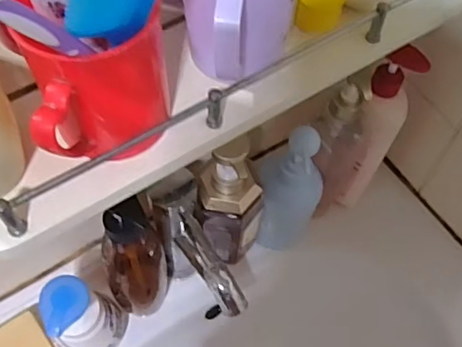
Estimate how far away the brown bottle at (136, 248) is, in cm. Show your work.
Edge pixels: (124, 200), (147, 315)
Physical size ≈ 11.7 cm
Apparent size = √((147 − 124)² + (315 − 200)²) = 117 px
Focal length ≈ 550 px
Distance from the camera = focal length × physical size ÷ apparent size = 550 × 11.7 ÷ 117 = 55.0 cm
